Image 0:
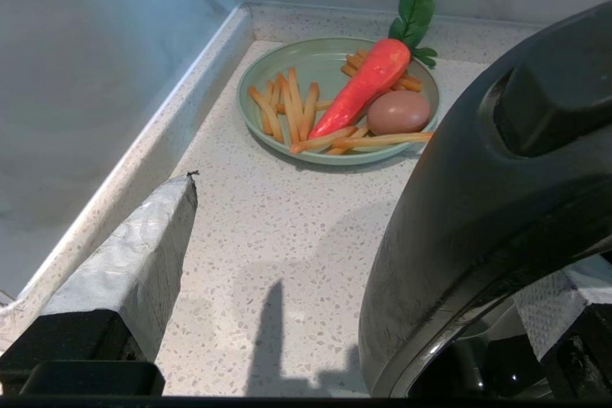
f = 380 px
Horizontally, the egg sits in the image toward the right.
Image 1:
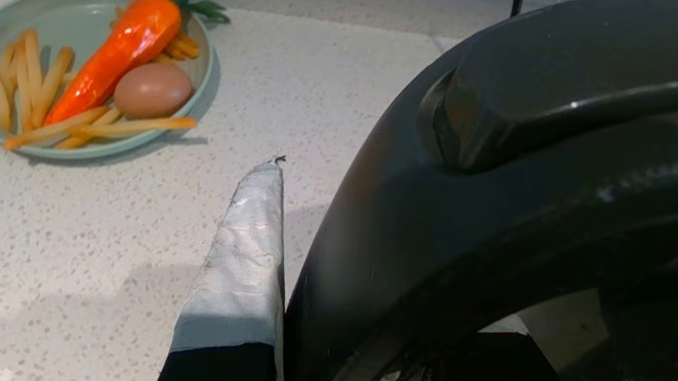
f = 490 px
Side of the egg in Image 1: left.
